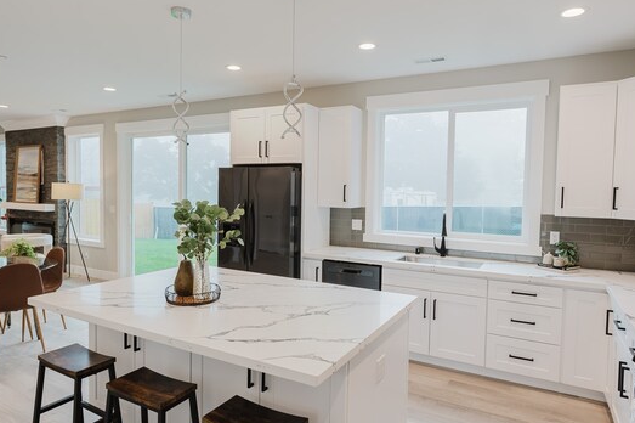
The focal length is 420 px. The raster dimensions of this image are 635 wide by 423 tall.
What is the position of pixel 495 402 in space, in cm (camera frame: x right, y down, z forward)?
(128, 137, 308)

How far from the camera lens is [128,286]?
258 centimetres

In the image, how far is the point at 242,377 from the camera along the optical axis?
1992mm

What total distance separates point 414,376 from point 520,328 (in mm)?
906

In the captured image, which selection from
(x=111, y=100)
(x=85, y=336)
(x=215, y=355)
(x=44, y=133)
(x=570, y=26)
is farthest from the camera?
(x=44, y=133)

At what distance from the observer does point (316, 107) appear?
435 cm

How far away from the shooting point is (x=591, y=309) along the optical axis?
304cm

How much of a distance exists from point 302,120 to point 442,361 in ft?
8.35

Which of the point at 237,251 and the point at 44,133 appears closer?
the point at 237,251

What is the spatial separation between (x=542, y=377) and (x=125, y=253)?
5.63 m

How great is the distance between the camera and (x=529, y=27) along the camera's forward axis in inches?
113

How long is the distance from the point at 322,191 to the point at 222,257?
124 centimetres

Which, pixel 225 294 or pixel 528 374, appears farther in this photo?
pixel 528 374

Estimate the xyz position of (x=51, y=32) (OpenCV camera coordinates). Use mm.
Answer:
(-1959, -1319, 2986)

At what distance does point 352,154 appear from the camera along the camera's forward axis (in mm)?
4242

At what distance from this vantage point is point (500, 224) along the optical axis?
3967 millimetres

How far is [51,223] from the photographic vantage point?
6.75 metres

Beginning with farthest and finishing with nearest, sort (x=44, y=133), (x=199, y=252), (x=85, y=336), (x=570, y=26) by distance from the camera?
(x=44, y=133), (x=85, y=336), (x=570, y=26), (x=199, y=252)

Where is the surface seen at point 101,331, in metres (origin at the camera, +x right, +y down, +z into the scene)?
(-1.31, 0.72, 2.48)

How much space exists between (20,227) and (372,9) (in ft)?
24.1

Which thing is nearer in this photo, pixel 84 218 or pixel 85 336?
pixel 85 336

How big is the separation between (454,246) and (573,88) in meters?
1.64

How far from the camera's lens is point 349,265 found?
12.8 feet
